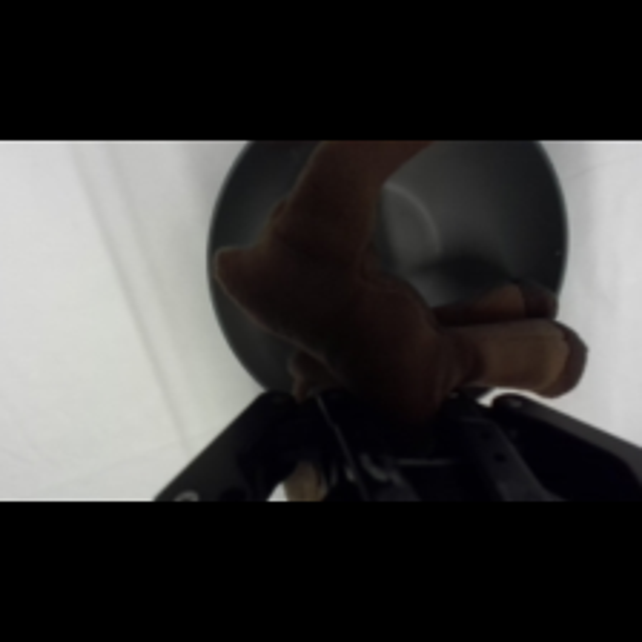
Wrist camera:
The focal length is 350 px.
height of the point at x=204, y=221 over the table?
0.0 centimeters
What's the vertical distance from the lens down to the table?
22.9 centimeters
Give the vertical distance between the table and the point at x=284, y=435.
13.8 centimeters
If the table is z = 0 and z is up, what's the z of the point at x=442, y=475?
15.4 centimeters
